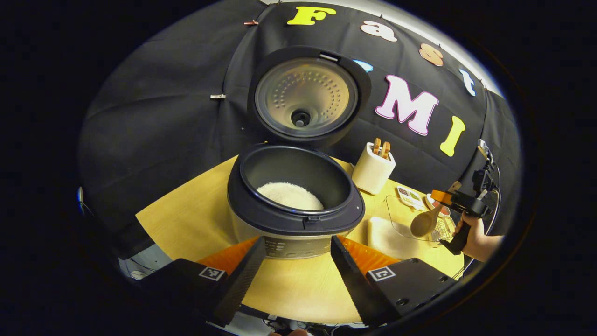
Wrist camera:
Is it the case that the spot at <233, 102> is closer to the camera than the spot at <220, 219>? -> No.
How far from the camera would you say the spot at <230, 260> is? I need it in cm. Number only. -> 8.5
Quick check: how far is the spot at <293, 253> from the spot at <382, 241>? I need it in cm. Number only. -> 24.3
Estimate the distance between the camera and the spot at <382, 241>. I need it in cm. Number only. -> 28.7
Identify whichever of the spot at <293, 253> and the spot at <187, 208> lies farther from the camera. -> spot at <187, 208>
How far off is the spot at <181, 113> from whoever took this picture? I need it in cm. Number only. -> 54.5
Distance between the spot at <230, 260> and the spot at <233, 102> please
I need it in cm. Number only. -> 95.3
